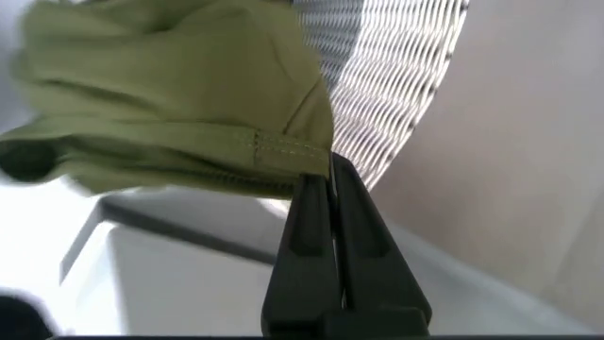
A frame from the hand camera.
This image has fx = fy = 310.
**distance camera the surface at (138,246)
A. 91.4 centimetres
B. 52.2 centimetres**
B

**Find the depth of the surface at (427,76).
A. 15.8 centimetres
B. 44.7 centimetres
C. 22.3 centimetres
D. 31.6 centimetres**
D

**So how far away from us is the surface at (196,314) in this picture?
A. 50.7 centimetres
B. 83.6 centimetres
C. 30.8 centimetres
D. 137.8 centimetres**
A

**the surface at (444,59) vs the surface at (233,303), which is further away
A. the surface at (233,303)
B. the surface at (444,59)**
A

**Estimate how far from the lens the surface at (148,270) is.
A. 217.1 centimetres
B. 50.7 centimetres
C. 133.7 centimetres
D. 82.3 centimetres**
B

**Tell me the distance from the viewpoint to the surface at (494,259).
A. 7.6 centimetres
B. 31.2 centimetres
C. 63.1 centimetres
D. 15.4 centimetres**
C

